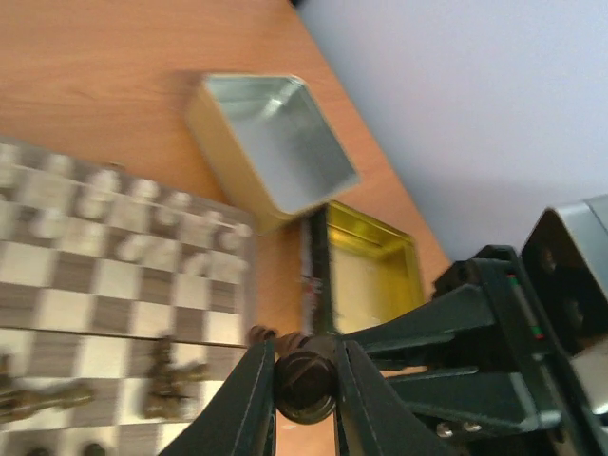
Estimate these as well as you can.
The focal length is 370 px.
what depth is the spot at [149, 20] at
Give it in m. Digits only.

0.463

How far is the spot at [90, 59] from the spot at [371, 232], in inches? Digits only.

15.7

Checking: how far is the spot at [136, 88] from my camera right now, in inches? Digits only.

16.1

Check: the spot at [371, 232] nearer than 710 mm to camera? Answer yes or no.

Yes.

